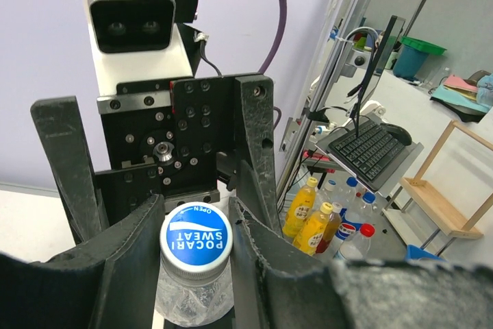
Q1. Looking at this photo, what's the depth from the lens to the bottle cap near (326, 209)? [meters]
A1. 0.801

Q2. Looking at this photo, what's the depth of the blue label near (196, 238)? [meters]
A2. 0.117

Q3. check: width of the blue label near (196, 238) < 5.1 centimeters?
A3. Yes.

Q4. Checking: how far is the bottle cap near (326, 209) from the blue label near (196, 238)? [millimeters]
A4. 764

